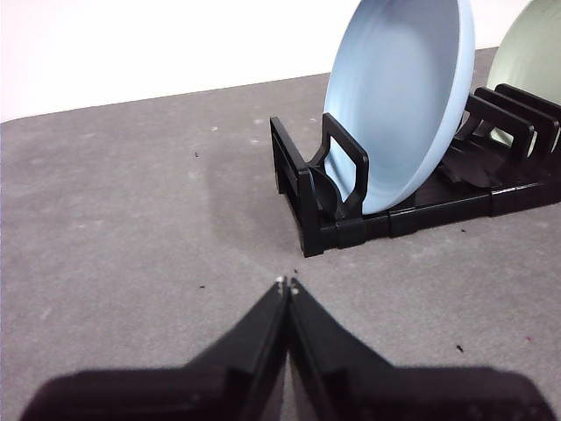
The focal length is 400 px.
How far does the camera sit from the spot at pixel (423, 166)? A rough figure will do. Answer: About 0.26 m.
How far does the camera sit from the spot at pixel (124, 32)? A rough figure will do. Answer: About 0.66 m.
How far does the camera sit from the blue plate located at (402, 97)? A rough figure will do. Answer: About 0.33 m.
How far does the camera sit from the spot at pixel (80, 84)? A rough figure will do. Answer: About 0.68 m.
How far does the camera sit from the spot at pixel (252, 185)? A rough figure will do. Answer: About 0.43 m.
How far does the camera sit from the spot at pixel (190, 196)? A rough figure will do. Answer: About 0.42 m.
